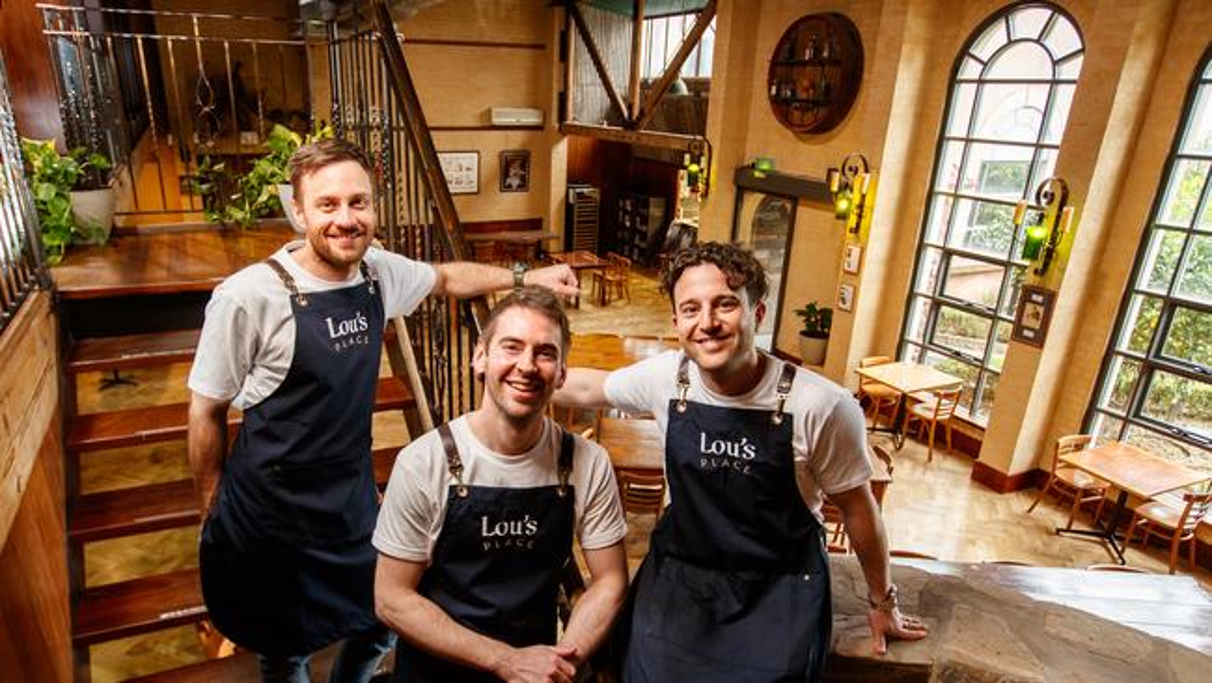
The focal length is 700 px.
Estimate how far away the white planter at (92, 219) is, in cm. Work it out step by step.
Edge pixels: (92, 189), (92, 244)
Actual size ≈ 27.4 cm
Apparent size = 244 - 189 = 55 px
Depth = focal length × actual size / apparent size = 700 × 27.4 / 55 = 348.7 cm
